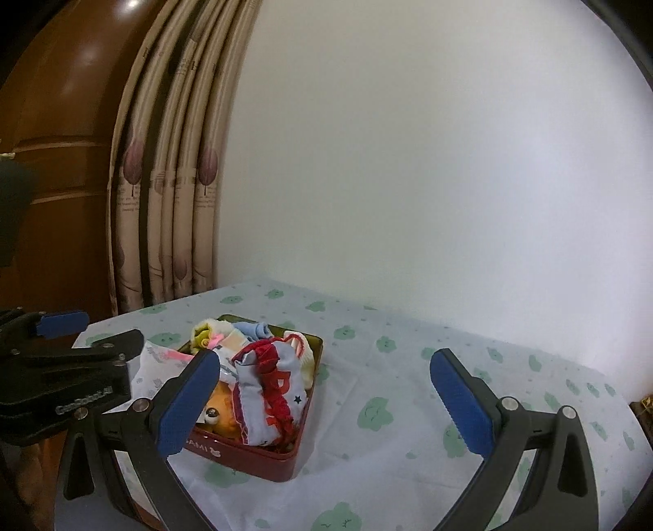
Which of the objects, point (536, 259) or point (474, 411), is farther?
point (536, 259)

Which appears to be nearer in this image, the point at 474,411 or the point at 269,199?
the point at 474,411

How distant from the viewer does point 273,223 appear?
0.769 meters

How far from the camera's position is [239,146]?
30.22 inches

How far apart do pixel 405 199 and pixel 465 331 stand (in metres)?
0.375

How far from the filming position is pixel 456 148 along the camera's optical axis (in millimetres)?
496

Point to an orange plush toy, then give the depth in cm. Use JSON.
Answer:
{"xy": [220, 413], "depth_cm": 20.3}

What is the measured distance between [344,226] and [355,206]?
63mm

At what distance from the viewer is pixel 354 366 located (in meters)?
0.420

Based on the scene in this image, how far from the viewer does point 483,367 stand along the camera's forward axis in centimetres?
44.3

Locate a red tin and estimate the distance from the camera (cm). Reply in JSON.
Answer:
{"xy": [252, 462], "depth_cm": 17.8}

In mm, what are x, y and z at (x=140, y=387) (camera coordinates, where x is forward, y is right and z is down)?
(178, -181, 106)

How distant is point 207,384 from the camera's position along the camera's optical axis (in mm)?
92

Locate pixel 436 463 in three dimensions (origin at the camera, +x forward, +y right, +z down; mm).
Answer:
(222, 133, 224)

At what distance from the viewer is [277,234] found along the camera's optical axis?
30.33 inches

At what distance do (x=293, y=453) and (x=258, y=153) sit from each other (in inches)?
32.27

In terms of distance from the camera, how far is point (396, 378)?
39.8cm

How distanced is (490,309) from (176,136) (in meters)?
1.075

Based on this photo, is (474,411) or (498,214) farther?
(498,214)

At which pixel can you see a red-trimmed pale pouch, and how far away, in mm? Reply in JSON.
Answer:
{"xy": [269, 392], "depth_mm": 218}
